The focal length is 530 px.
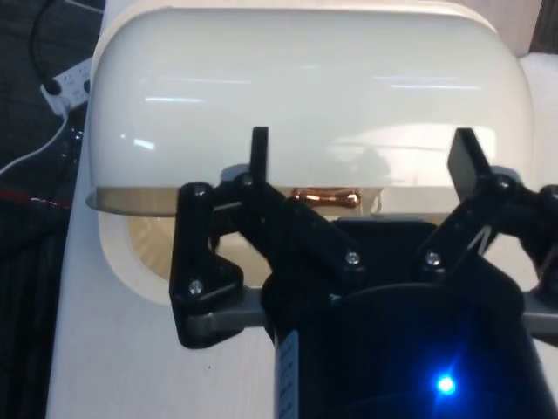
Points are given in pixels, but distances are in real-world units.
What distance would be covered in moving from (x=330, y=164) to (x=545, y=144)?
377 mm

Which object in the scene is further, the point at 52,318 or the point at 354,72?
the point at 52,318

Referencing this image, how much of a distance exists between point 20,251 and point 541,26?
940 mm

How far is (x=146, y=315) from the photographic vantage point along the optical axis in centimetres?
61.4

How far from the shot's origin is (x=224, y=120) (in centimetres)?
32.6

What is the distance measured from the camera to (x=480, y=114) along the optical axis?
0.339 meters

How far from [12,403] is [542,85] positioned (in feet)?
4.491

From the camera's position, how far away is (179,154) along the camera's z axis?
32.5 centimetres

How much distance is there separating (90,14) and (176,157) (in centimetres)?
113.4

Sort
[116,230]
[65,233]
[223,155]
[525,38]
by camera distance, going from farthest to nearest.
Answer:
[65,233] > [525,38] > [116,230] > [223,155]

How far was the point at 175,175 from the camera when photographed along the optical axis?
1.064 feet

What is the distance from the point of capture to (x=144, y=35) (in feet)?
1.118

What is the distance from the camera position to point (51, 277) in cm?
129.3

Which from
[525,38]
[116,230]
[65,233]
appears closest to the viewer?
[116,230]

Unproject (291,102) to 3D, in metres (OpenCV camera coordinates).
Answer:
(0.007, -0.072, 0.328)

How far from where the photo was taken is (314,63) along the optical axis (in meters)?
0.336

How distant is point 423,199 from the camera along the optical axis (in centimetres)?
33.7

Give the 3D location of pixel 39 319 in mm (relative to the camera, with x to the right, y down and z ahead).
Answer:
(-589, 247, 1308)

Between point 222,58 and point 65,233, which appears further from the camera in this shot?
point 65,233

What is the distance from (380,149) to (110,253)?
253 millimetres

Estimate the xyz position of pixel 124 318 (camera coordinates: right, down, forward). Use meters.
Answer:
(-0.180, 0.114, 0.614)

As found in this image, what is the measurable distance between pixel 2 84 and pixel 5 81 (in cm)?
1.1

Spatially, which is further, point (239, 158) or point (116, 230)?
point (116, 230)
